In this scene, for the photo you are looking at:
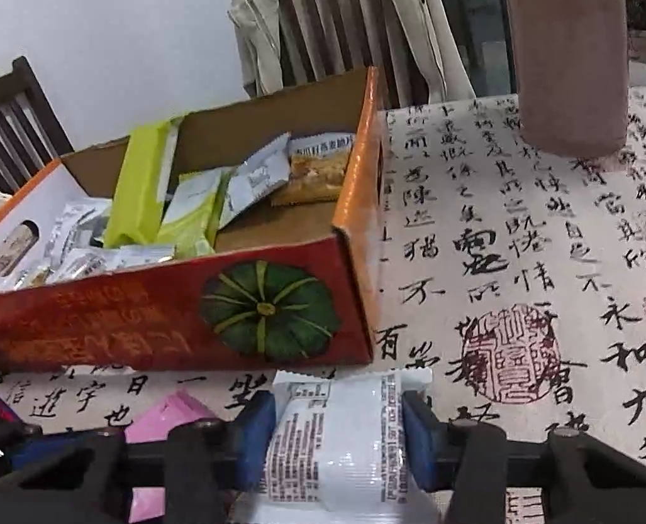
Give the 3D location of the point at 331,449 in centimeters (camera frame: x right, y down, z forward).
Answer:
(0.2, 4.7, 11.0)

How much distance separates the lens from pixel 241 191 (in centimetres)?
31.6

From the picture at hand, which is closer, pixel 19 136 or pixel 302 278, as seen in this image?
pixel 302 278

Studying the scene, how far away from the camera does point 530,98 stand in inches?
11.78

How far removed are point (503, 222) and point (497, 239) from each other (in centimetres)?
1.6

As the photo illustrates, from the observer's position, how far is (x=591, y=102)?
0.265 m

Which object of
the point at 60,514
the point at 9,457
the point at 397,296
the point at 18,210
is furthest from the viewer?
the point at 18,210

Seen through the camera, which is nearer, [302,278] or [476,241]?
[302,278]

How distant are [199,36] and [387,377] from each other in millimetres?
1681

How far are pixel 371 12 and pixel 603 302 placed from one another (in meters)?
1.007

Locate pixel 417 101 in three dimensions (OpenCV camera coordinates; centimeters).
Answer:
(22.8, -39.7, 108.8)

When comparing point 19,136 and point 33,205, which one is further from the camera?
point 19,136

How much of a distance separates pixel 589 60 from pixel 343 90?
0.588 feet

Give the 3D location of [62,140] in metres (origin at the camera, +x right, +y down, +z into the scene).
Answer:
(-0.642, -0.308, 1.003)

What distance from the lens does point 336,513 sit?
0.104 m

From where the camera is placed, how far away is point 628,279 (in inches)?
7.51

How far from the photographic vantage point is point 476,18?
187.0 cm

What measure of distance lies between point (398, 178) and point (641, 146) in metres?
0.189

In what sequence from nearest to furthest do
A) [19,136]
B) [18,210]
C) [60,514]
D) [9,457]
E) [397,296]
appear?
[60,514] < [9,457] < [397,296] < [18,210] < [19,136]

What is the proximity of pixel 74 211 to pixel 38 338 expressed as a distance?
17.2cm

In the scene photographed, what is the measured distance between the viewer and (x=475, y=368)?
0.179m

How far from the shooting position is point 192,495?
65 mm

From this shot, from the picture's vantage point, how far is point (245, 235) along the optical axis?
1.017 feet
